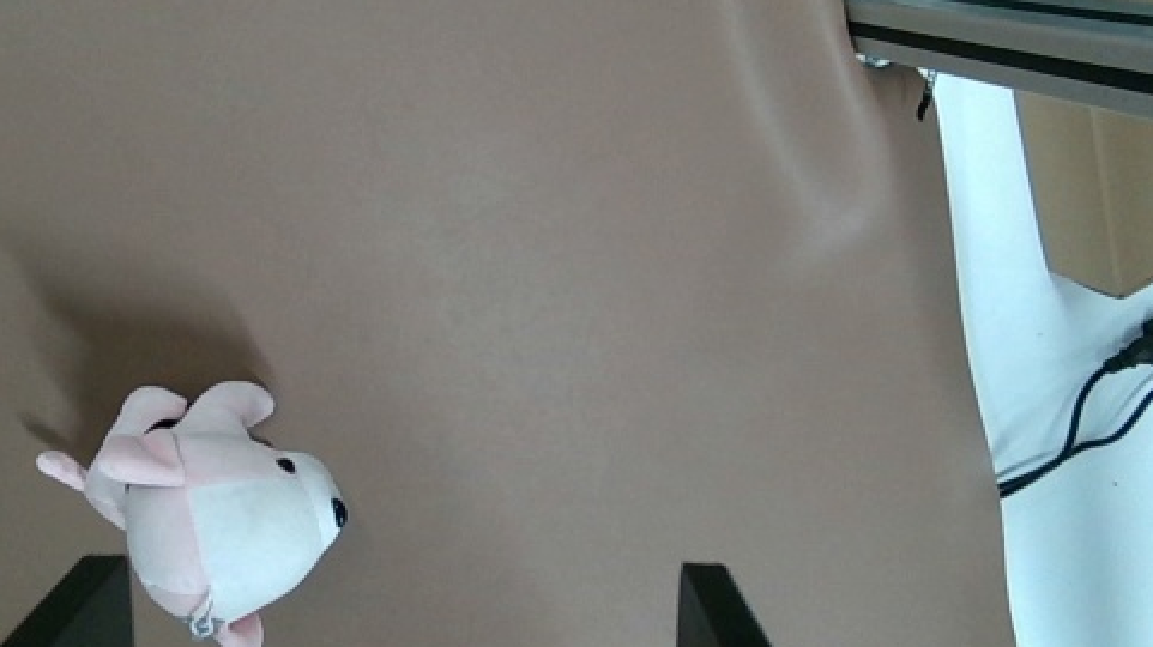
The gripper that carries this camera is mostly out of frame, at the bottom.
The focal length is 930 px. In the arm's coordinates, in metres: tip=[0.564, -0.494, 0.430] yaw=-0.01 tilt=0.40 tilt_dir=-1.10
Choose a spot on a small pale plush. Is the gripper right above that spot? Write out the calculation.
Small pale plush: at (226, 516)
Going straight down, the gripper lands at: (304, 77)
Offset right in the picture ≈ -0.059 m
Offset up in the picture ≈ -0.171 m
Picture right, in the arm's axes = (cos(yaw), sin(yaw)) = (cos(-0.01), sin(-0.01)) = (1.000, -0.010)
Picture up, in the arm's axes = (-sin(yaw), cos(yaw)) = (0.010, 1.000)
Move = offset right · picture right + offset up · picture up = -0.059 · (1.000, -0.010) + (-0.171) · (0.010, 1.000) = (-0.061, -0.170) m
Target = tip + move = (0.564, -0.494) + (-0.061, -0.170) = (0.503, -0.664) m
Distance to move = √((-0.061)² + (-0.170)²) = 0.181 m
Lined up (within 0.02 m)? 0.181 ≥ 0.02, so no
